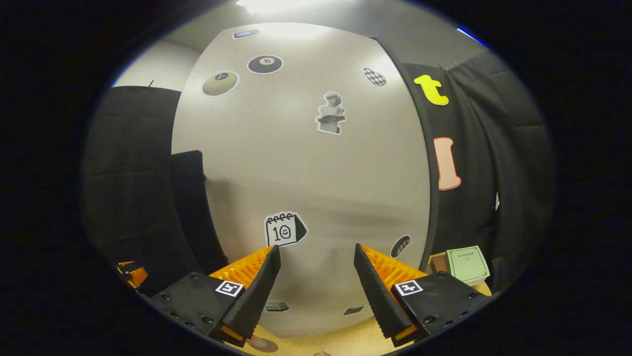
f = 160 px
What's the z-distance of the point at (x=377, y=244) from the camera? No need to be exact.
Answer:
0.20 metres.
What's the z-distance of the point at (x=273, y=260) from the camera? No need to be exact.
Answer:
0.13 metres.
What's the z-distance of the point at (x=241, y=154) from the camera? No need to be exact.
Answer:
0.15 metres.
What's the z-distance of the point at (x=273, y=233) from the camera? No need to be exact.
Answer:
0.16 metres.
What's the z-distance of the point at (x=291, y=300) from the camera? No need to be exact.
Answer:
0.16 metres.
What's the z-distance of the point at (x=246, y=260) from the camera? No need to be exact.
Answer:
0.11 metres.
